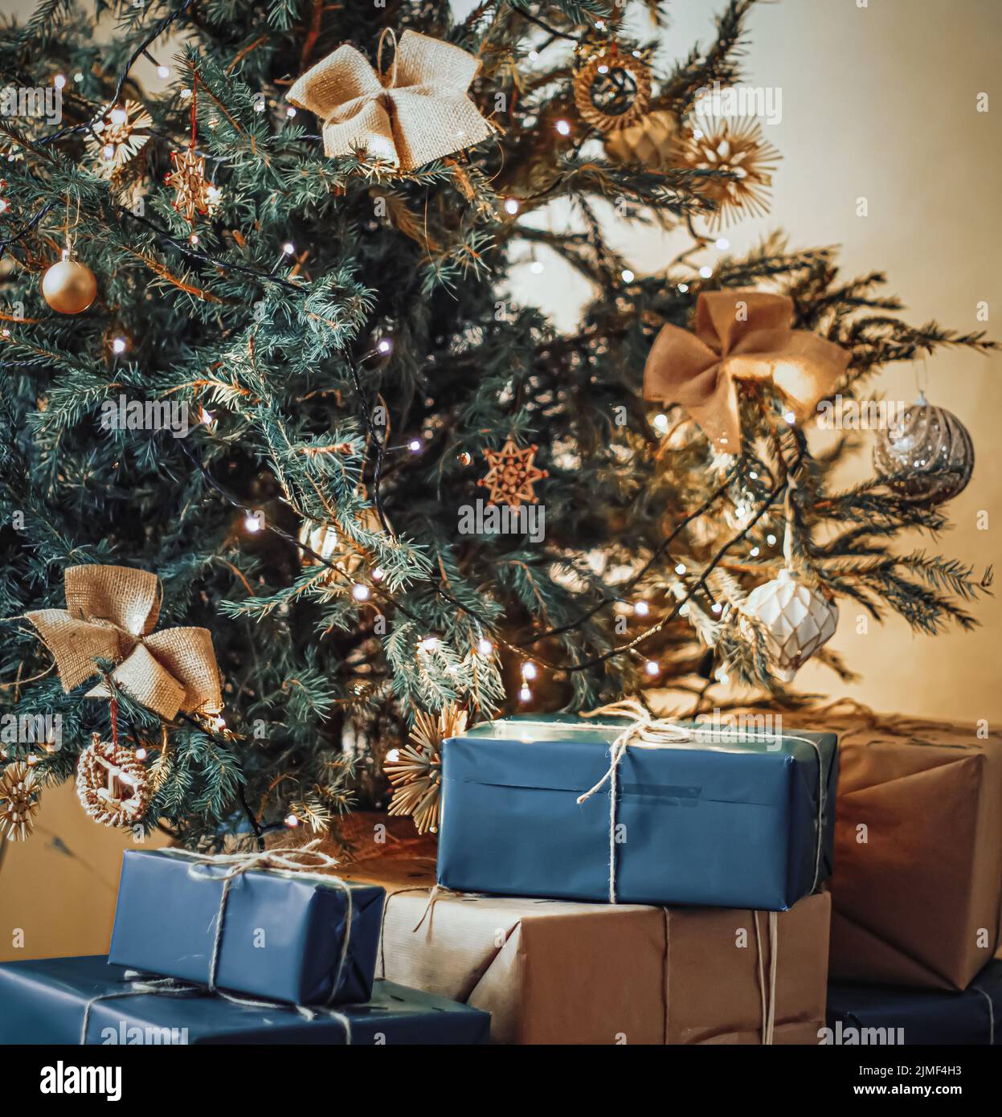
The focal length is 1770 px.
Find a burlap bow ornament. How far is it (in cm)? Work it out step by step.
Pixel: (740, 358)
Edges: (644, 373), (842, 349)
Span in the image = sqrt((842 - 644)**2 + (373 - 349)**2) = 199 px
Physical span ~ 16.2 cm
Distance from the camera = focal length * physical span / span in the image = 1770 * 16.2 / 199 = 144.1 cm
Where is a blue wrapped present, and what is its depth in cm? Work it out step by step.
Pixel: (649, 822)
Edges: (444, 809), (833, 819)
Span in the image = sqrt((833 - 444)**2 + (819 - 809)**2) = 389 px
Physical span ~ 27.1 cm
Distance from the camera = focal length * physical span / span in the image = 1770 * 27.1 / 389 = 123.3 cm
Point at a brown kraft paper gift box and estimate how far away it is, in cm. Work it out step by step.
Pixel: (606, 964)
Edges: (384, 937), (824, 991)
Span in the image = sqrt((824 - 384)**2 + (991 - 937)**2) = 443 px
Physical span ~ 30.7 cm
Distance from the camera = focal length * physical span / span in the image = 1770 * 30.7 / 443 = 122.7 cm
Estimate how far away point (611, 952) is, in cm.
120.7
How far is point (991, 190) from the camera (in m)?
1.926
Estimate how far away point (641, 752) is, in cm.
123.5
